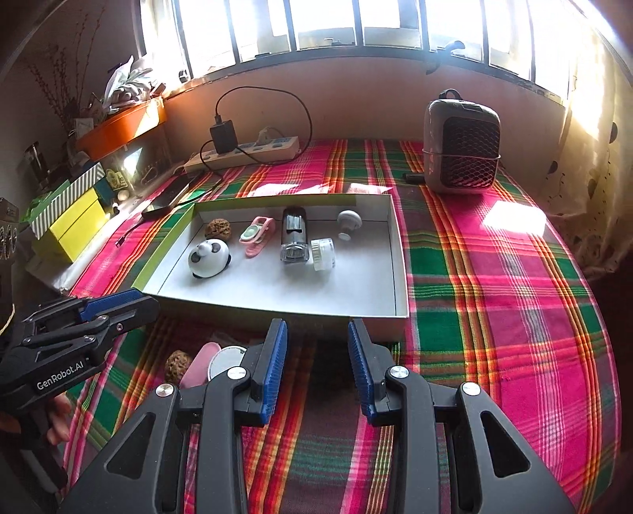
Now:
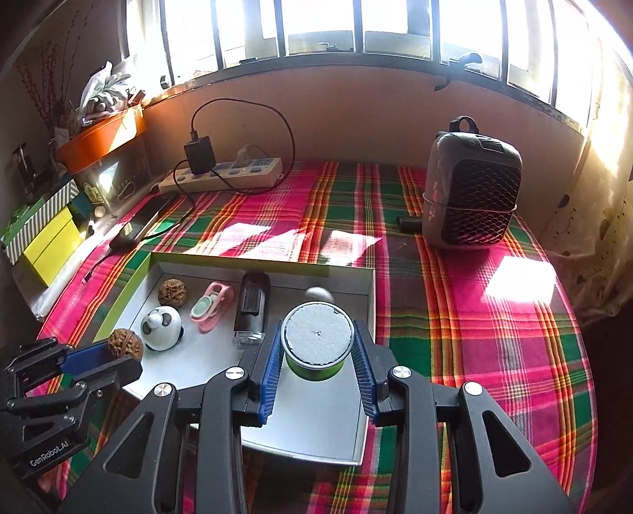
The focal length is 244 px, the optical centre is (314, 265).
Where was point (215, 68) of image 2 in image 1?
[231, 62]
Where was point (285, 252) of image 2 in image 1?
hidden
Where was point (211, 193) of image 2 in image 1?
[237, 168]
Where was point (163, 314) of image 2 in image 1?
[212, 244]
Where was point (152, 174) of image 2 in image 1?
[172, 162]
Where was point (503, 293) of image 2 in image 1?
[498, 224]
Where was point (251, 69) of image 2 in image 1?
[266, 62]
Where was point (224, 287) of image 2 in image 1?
[268, 219]
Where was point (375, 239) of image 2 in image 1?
[387, 188]
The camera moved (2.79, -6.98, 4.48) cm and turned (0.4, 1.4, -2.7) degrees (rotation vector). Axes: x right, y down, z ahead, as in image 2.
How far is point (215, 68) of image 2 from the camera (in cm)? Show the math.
Same point in image 1: (231, 62)
Lens distortion: too large to triangulate
Depth ≈ 36.0 cm
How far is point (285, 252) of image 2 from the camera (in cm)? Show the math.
Same point in image 1: hidden, so can't triangulate
Depth ≈ 26.4 cm
